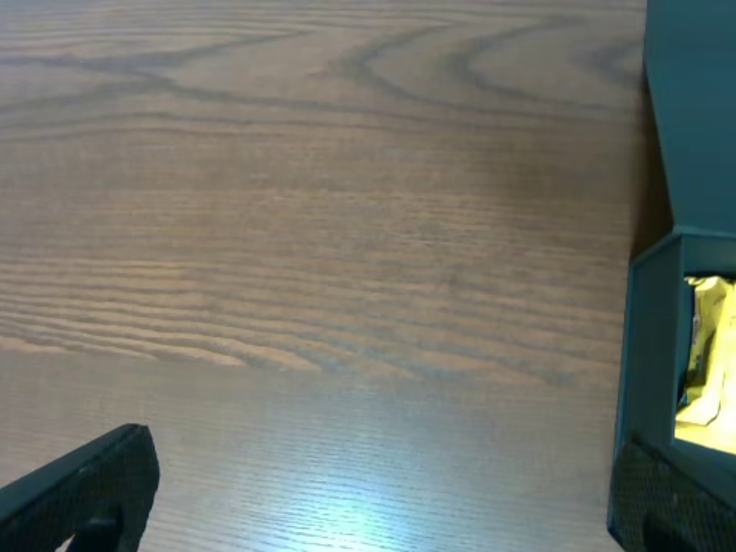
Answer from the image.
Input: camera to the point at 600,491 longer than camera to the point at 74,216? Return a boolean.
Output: False
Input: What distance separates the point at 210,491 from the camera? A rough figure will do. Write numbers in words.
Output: Three hundred seventy-four millimetres.
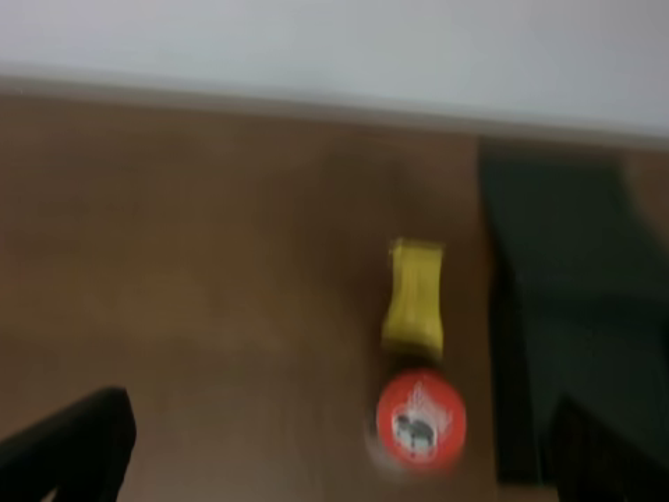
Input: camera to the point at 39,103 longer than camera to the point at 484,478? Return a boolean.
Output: True
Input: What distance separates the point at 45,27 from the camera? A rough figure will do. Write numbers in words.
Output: Five hundred ninety-two millimetres.
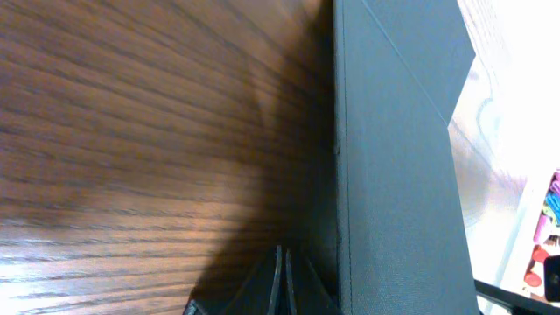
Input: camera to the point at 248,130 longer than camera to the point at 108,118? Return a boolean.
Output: True
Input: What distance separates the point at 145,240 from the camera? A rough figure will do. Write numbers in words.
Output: One hundred seven millimetres.
